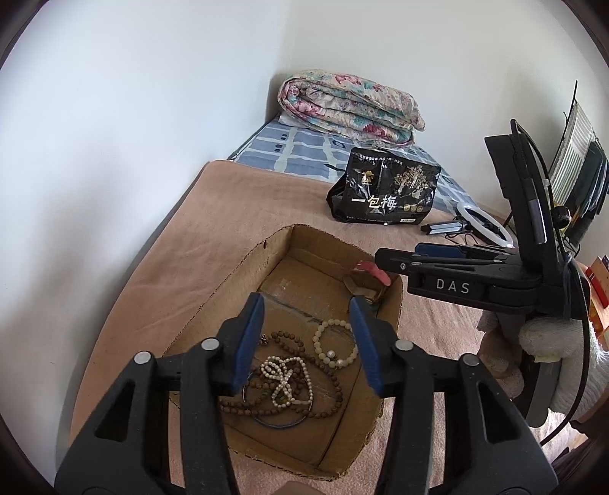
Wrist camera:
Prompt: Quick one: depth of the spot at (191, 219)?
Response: 36.7 cm.

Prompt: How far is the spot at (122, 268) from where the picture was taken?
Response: 25.7 cm.

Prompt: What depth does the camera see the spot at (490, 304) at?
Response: 9.3 cm.

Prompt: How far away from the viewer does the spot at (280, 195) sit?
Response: 48.5 cm.

